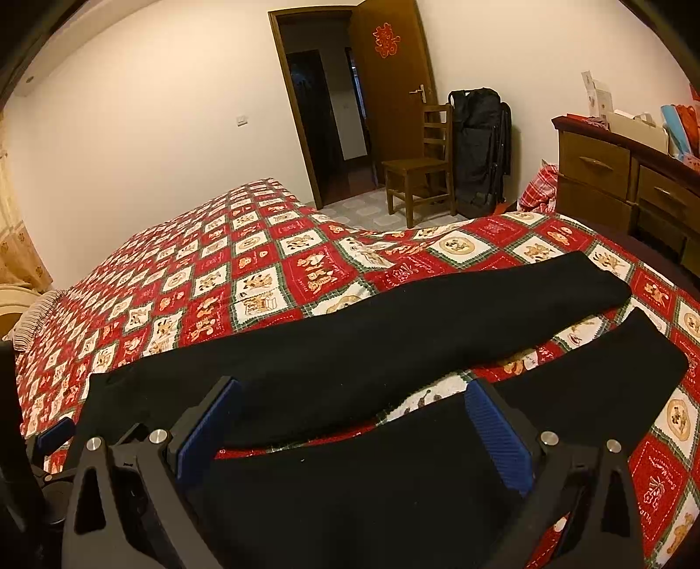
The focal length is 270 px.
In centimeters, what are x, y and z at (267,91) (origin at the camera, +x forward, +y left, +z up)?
(166.6, 72.0, 176.2)

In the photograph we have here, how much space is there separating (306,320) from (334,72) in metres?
4.363

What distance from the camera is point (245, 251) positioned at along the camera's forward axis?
0.535 m

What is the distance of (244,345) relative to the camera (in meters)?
0.298

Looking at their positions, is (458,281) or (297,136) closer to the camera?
(458,281)

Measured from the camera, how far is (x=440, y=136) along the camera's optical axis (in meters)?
1.679

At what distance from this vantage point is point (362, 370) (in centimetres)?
23.3

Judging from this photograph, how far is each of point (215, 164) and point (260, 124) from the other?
1.649 feet

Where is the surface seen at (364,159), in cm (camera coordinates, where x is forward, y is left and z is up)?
(386.6, -18.8, 226.0)

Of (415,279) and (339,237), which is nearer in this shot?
(415,279)

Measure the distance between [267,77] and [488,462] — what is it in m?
2.594

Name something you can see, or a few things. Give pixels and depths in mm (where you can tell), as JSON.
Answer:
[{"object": "wooden chair", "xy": [419, 170], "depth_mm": 1619}, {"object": "open brown door", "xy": [393, 83], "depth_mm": 1708}, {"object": "black bag", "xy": [479, 149], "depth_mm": 1346}, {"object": "wooden dresser", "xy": [612, 174]}]

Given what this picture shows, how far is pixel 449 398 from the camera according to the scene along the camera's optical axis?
189mm

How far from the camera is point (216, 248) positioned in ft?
1.990

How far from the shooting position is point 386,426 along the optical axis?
0.193 m

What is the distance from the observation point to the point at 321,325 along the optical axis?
0.968 ft
